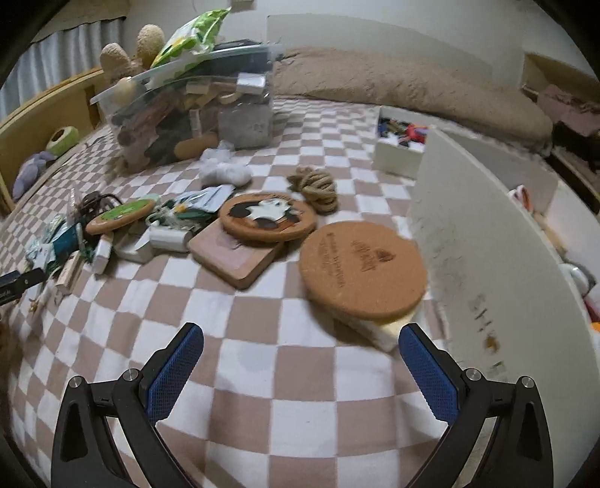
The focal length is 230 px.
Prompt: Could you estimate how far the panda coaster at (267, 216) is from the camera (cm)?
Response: Looks like 21.5 cm.

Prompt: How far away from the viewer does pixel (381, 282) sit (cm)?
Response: 14.7 cm.

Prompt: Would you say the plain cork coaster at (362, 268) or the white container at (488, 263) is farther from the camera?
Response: That would be the plain cork coaster.

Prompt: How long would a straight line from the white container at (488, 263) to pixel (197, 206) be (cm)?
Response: It's about 26.1 cm.

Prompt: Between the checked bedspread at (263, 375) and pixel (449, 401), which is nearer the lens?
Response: The closer one is pixel (449, 401).

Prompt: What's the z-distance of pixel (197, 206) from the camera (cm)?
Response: Roughly 22.6 cm.

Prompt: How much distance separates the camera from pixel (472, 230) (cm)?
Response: 12.4 cm.

